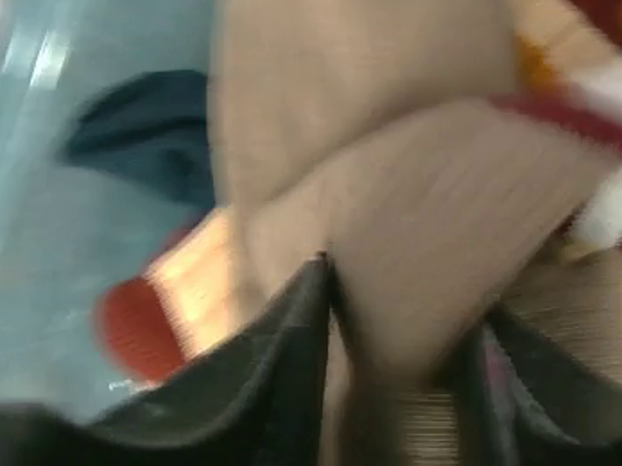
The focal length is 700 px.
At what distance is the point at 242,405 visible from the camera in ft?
0.260

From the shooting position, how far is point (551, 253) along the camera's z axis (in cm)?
12.8

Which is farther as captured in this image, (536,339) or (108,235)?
(108,235)

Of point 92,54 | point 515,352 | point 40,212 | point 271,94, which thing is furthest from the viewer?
point 40,212

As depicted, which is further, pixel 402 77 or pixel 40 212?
pixel 40 212

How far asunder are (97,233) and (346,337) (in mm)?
192

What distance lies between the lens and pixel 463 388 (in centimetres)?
8.3

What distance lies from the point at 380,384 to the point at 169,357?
0.281ft

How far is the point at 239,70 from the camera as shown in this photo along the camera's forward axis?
6.88 inches

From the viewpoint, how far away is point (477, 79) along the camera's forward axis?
0.463 ft

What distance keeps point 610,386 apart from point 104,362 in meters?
0.270

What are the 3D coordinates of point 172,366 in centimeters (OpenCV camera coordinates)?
(-3.6, 3.6, 19.7)

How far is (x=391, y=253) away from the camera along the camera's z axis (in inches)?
5.03

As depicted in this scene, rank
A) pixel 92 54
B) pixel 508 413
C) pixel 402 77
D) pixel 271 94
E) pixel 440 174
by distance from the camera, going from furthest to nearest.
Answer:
pixel 92 54 > pixel 271 94 > pixel 402 77 > pixel 440 174 > pixel 508 413

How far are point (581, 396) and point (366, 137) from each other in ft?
0.264

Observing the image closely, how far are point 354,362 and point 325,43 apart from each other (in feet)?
0.240

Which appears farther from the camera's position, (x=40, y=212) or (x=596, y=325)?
(x=40, y=212)

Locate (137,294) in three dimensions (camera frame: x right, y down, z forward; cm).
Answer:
(-4.7, 1.7, 20.1)

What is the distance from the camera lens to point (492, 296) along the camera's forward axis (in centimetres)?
11.7

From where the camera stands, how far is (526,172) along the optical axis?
0.382ft

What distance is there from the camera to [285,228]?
15.5cm

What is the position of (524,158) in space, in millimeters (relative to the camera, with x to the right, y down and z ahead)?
(37, -13, 117)
